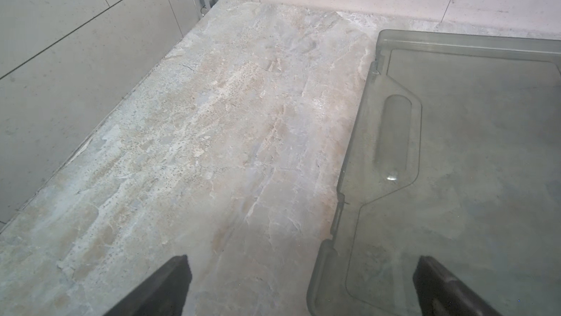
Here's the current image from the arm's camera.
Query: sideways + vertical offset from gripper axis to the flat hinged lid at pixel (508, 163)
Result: Right by 0.174 m, down by 0.024 m
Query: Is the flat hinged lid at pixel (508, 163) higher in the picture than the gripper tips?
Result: Yes
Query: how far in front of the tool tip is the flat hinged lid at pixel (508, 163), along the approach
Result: 0.103 m
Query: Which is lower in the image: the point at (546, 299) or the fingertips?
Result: The point at (546, 299)
